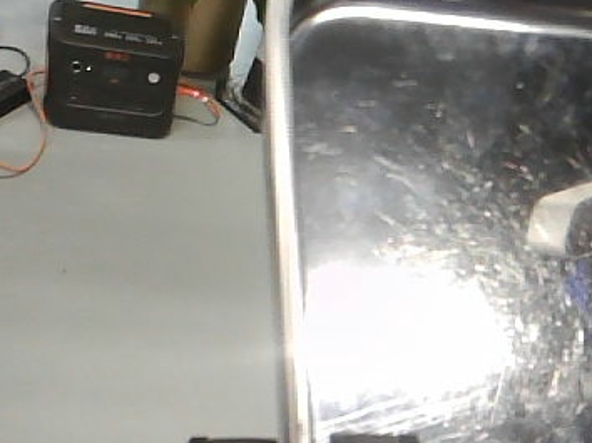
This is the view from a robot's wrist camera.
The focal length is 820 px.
silver tray (x, y)	(492, 305)
